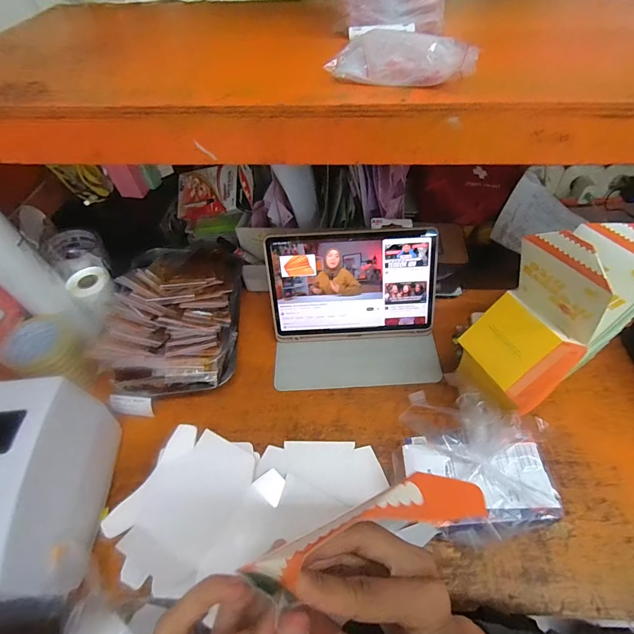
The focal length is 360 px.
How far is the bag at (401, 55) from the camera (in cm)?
38.9
